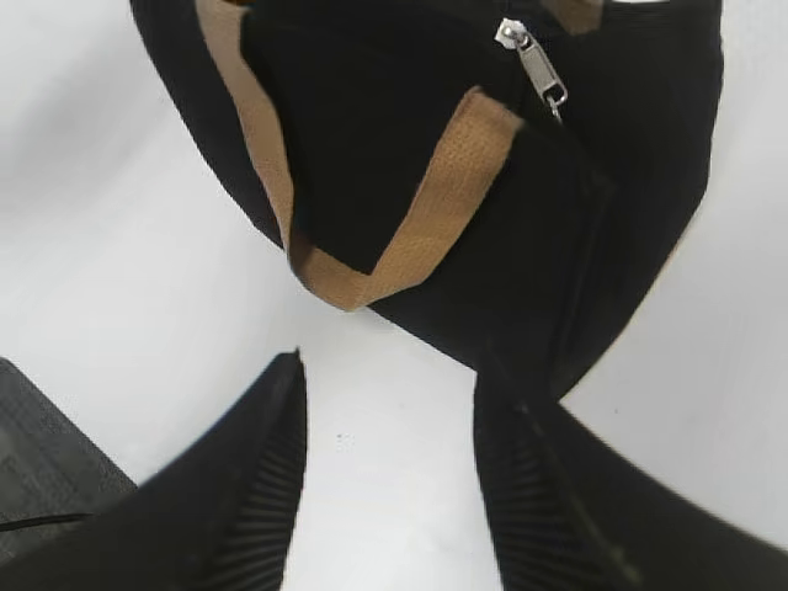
> Measured only along the gripper's pointing direction, how far away from the fingertips is the tan strap at <403, 264>?
0.181 metres.
